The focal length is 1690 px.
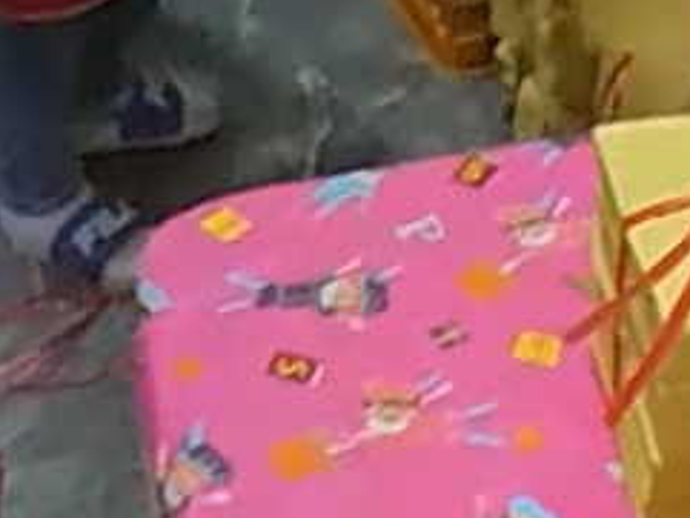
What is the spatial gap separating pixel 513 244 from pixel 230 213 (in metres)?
0.136

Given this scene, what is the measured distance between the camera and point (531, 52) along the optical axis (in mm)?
1812

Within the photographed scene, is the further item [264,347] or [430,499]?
[264,347]

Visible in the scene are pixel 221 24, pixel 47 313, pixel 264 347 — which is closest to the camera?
pixel 264 347

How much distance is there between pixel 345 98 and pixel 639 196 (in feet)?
4.946

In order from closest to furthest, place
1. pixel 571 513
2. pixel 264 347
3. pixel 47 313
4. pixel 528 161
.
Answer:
pixel 571 513 < pixel 264 347 < pixel 528 161 < pixel 47 313

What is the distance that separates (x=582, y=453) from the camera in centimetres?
68.6

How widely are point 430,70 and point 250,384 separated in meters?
1.458

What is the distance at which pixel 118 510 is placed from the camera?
1621mm

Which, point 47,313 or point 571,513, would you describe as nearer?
point 571,513

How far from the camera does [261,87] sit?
206.4 cm

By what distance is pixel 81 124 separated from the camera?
6.764ft

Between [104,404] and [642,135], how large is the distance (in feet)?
3.902

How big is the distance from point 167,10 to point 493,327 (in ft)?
5.433

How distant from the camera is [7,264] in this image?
6.449 ft

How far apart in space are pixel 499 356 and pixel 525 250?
0.072 metres

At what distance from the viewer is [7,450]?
176.0 centimetres

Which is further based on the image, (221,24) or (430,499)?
(221,24)

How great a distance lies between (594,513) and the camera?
2.191ft

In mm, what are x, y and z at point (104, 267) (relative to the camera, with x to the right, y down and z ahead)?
(-259, 10, 1877)

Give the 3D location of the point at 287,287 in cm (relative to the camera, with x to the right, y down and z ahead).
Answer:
(-2.6, 1.3, 77.5)

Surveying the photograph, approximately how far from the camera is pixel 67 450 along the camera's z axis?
68.29 inches

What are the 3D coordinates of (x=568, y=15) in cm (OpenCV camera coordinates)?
(22.0, -24.1, 166.6)
